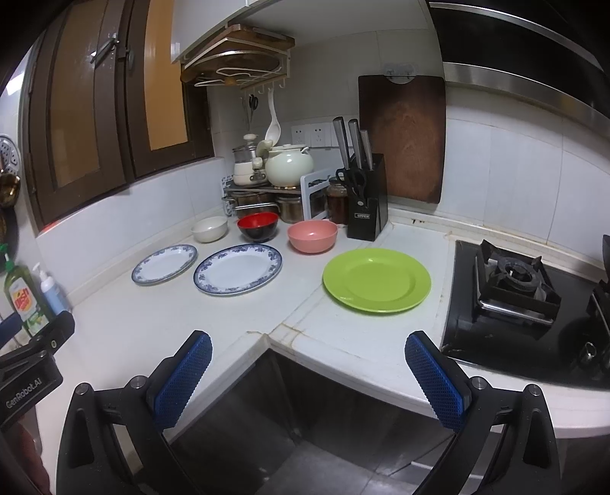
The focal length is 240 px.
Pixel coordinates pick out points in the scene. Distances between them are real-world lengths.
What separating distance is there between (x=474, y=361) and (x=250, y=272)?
1.560ft

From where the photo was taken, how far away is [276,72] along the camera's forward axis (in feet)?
1.880

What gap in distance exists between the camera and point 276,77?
0.602 metres

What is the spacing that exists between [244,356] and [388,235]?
19.59 inches

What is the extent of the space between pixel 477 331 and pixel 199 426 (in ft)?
1.558

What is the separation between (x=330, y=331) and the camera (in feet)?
1.198

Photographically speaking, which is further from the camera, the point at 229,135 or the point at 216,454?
the point at 229,135

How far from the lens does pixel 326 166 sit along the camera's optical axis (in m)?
0.781

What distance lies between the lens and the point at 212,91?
27.57 inches

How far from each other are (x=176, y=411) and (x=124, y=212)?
752mm

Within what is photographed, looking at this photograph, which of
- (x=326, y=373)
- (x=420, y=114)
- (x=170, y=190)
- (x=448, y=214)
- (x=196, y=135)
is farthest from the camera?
(x=196, y=135)

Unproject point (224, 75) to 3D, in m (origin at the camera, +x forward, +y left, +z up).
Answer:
(0.505, 0.243, 0.548)

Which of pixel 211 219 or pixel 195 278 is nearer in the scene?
pixel 195 278

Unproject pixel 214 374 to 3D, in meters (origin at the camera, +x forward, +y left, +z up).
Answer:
(0.301, 0.136, -0.166)

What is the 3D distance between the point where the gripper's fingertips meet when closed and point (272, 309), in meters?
0.301

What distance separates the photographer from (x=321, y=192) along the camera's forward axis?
72.8 centimetres

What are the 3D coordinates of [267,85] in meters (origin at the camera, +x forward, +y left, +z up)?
(0.635, 0.135, 0.602)

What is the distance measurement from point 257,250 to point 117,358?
1.399 feet

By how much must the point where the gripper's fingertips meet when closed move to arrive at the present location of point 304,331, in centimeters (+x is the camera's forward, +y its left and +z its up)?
(24.0, 0.5, -7.5)

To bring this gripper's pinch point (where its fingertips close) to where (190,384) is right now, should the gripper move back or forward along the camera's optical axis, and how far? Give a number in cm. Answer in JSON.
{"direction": "back", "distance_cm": 4.9}

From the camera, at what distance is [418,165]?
1.900 feet

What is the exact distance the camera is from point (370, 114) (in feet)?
1.910

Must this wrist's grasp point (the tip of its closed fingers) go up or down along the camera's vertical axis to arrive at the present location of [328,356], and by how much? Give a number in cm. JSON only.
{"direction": "down", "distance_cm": 10.0}

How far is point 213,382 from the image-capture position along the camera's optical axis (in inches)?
11.48

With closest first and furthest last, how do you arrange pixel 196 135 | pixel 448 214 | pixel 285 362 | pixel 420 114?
pixel 285 362
pixel 420 114
pixel 448 214
pixel 196 135

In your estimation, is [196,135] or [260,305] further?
[196,135]

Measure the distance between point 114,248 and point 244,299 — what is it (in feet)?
1.661
